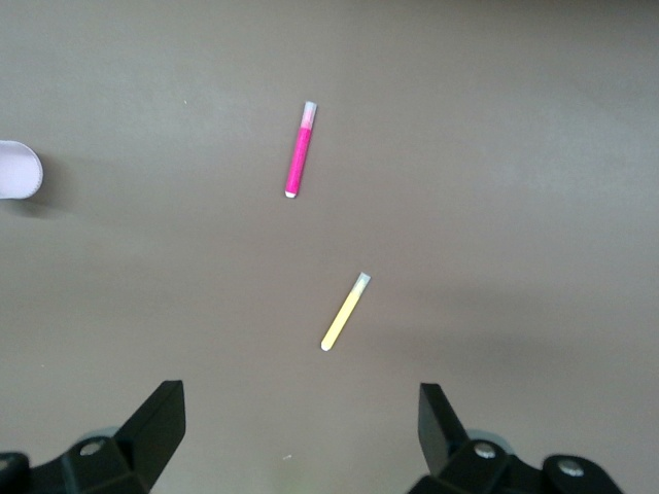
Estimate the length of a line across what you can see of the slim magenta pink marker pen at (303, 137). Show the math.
Actual size ≈ 13.5 cm
Endpoints: (290, 196), (311, 102)
Size in the image = √((311 − 290)² + (196 − 102)²) = 96 px
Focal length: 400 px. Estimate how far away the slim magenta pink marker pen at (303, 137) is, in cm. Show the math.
Distance from the camera = focal length × actual size / size in the image = 400 × 13.5 / 96 = 56.2 cm
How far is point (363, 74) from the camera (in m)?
0.548
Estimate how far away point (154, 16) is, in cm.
54.1
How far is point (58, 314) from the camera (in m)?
0.612
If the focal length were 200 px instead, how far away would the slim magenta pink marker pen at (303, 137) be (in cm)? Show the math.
Distance from the camera = focal length × actual size / size in the image = 200 × 13.5 / 96 = 28.1 cm
